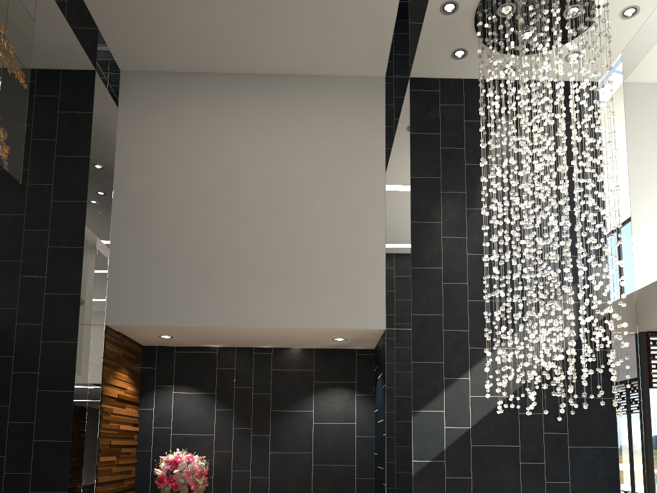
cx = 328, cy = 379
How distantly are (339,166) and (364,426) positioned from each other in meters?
3.33

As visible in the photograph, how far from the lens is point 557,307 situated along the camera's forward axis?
16.5 ft

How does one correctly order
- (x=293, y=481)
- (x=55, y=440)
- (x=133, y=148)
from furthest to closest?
(x=293, y=481) > (x=133, y=148) > (x=55, y=440)

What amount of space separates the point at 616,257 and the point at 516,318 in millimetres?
1031

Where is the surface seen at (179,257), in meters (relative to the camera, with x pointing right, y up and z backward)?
(-1.73, 1.41, -6.42)

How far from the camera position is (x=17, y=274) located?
6.36m

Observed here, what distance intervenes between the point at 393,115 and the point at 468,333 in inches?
110

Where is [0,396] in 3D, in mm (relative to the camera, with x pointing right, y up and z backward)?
(-3672, -189, -6189)

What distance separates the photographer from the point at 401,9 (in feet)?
18.7

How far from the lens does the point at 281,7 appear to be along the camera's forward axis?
5.71m

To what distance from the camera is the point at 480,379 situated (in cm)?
632

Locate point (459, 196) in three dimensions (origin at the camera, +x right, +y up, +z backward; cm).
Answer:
(155, 217, -658)

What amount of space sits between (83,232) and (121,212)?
1.64ft

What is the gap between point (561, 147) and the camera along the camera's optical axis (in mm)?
5538

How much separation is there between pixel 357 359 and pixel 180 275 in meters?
2.61

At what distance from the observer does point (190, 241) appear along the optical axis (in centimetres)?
645

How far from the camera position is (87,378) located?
623 cm

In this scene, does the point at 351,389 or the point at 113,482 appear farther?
the point at 351,389

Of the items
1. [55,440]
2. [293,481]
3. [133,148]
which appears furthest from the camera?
[293,481]

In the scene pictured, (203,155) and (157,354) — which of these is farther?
(157,354)

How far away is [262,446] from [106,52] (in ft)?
16.7

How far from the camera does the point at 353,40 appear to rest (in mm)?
6160
